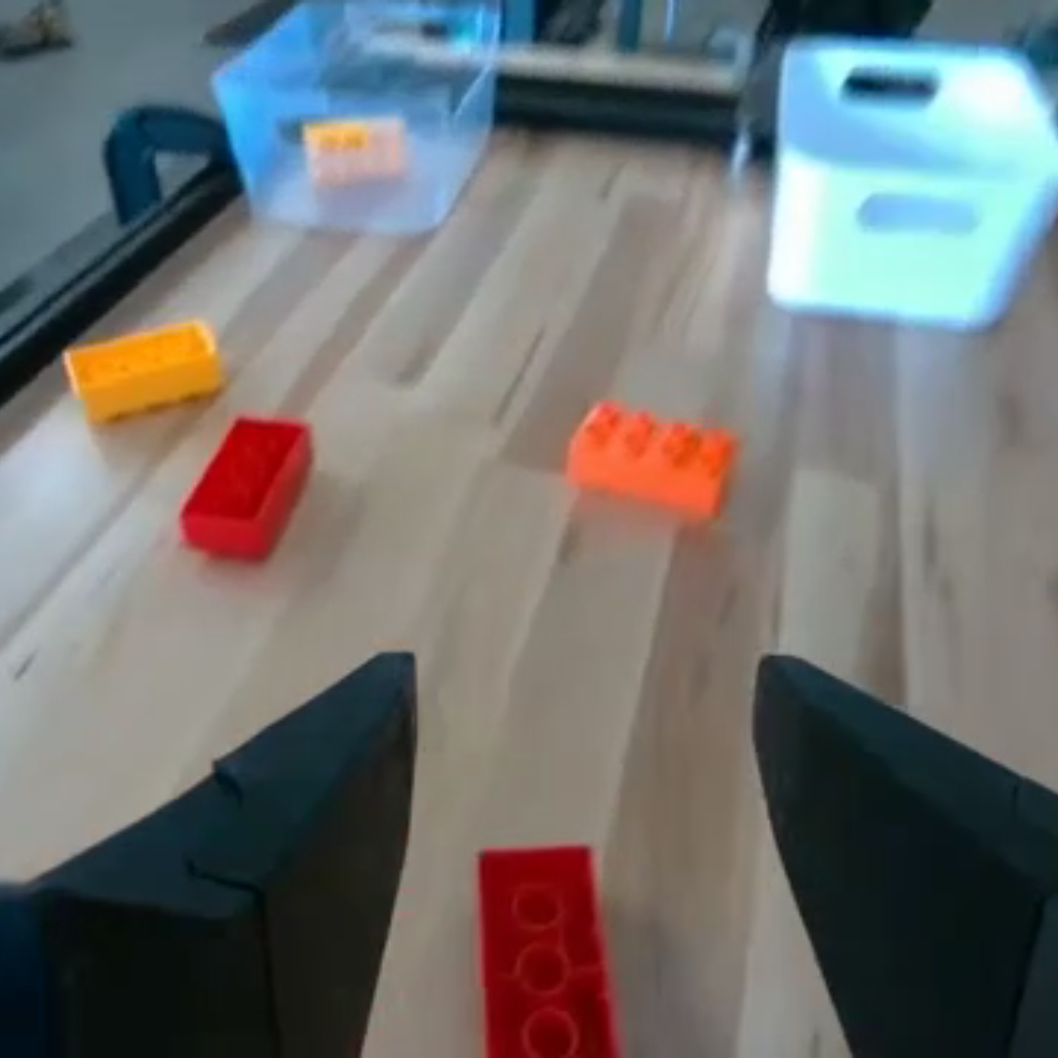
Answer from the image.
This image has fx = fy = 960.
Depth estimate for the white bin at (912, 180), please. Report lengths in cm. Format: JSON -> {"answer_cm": 44.9}
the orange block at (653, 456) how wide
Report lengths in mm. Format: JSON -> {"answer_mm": 36}
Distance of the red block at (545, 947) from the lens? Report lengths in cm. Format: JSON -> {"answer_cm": 24.6}
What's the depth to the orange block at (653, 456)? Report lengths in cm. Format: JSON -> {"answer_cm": 38.9}
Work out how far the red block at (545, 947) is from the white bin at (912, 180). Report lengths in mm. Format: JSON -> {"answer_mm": 387}
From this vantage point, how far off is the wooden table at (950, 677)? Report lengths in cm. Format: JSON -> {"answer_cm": 33.2}
